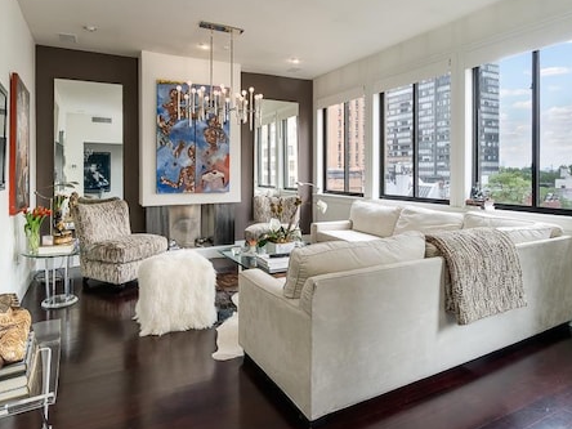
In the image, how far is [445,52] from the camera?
14.8 feet

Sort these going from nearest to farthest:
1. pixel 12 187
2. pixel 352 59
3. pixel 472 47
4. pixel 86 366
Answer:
pixel 86 366, pixel 12 187, pixel 472 47, pixel 352 59

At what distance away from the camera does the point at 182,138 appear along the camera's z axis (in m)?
5.59

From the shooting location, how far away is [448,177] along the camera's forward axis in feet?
15.5

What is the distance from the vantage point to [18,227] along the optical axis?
3.96 m

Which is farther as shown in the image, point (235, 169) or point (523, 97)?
point (235, 169)

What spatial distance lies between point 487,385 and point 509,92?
117 inches

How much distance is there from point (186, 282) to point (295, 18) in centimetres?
293

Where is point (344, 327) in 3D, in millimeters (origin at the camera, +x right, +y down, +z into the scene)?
(288, 560, 2009)

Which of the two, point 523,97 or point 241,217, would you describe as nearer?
point 523,97

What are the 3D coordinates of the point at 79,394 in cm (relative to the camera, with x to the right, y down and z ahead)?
(-120, 105, 232)

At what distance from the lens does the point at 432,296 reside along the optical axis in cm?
233

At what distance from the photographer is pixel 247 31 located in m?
4.59

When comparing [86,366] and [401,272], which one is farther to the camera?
[86,366]

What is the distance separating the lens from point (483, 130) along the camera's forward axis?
14.3ft

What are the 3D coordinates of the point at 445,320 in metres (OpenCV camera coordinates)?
(0.94, 0.63, 2.43)

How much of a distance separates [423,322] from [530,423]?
0.69m

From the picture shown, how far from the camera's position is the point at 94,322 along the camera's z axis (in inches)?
136

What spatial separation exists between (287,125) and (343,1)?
3126mm

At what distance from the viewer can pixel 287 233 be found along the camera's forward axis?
3922 millimetres

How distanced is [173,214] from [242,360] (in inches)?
136

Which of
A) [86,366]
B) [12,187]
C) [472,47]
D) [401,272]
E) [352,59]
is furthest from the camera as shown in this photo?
[352,59]

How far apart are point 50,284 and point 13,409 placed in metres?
3.70
